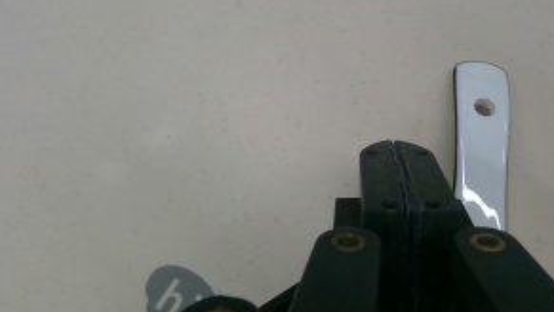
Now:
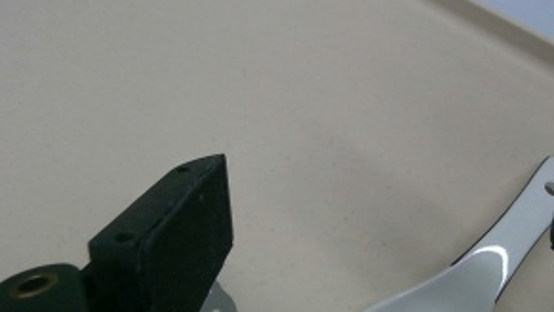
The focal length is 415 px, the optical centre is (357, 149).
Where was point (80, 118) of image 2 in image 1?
[37, 66]
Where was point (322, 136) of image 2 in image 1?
[348, 94]
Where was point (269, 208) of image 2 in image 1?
[281, 191]
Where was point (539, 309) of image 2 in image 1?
out of view
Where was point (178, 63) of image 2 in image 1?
out of view
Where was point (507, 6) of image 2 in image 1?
out of view
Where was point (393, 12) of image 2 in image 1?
out of view
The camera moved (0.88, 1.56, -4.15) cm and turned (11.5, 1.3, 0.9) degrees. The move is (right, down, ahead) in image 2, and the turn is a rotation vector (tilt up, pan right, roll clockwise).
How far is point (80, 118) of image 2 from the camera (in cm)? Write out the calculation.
In image 1: (37, 66)
Lens distortion: small
Corrected for the turn = (37, 66) rotated by (-11.5, -1.3, -0.9) degrees = (27, 155)
Parallax in x = 27 − 80 = -53 px
Pixels from centre = 27 − 357 = -330 px
Depth = (focal length × move right − pixels from centre × move ahead) ÷ parallax = (415 × 0.88 − (-330) × (-4.15)) ÷ (-53) = (365.2 − 1369.5) ÷ (-53) = -1004.3 ÷ (-53) = 18.9 cm
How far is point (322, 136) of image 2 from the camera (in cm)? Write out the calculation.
In image 1: (348, 94)
Lens distortion: small
Corrected for the turn = (348, 94) rotated by (-11.5, -1.3, -0.9) degrees = (338, 178)
Parallax in y = 178 − 136 = 42 px
Pixels from centre = 178 − 149 = 29 px
Depth = (focal length × move down − pixels from centre × move ahead) ÷ parallax = (415 × 1.56 − 29 × (-4.15)) ÷ 42 = (647.4 − (-120.35)) ÷ 42 = 767.75 ÷ 42 = 18.3 cm
